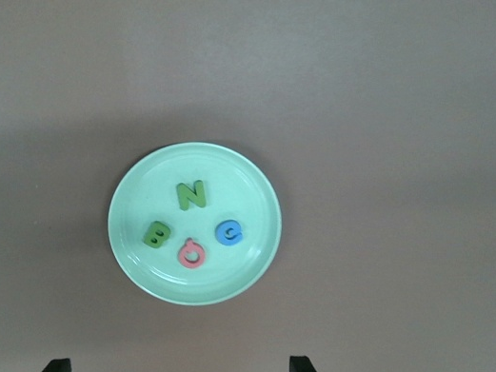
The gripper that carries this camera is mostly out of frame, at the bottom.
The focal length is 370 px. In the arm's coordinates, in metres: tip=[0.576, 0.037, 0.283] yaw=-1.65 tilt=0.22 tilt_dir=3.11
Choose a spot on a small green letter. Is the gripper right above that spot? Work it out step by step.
Small green letter: at (187, 195)
Going straight down, the gripper lands at: (190, 201)
Gap right in the picture ≈ -0.004 m
Gap up in the picture ≈ 0.008 m
Picture right, in the arm's axes = (cos(yaw), sin(yaw)) = (cos(-1.65), sin(-1.65)) = (-0.079, -0.997)
Picture up, in the arm's axes = (-sin(yaw), cos(yaw)) = (0.997, -0.079)
Move = gap right × picture right + gap up × picture up = -0.004 × (-0.079, -0.997) + 0.008 × (0.997, -0.079) = (0.008, 0.003) m
New position = tip + move = (0.576, 0.037) + (0.008, 0.003) = (0.584, 0.040) m
Length of the move = √(0.008² + 0.003²) = 0.009 m
Lined up (within 0.02 m)? 0.009 < 0.02, so yes
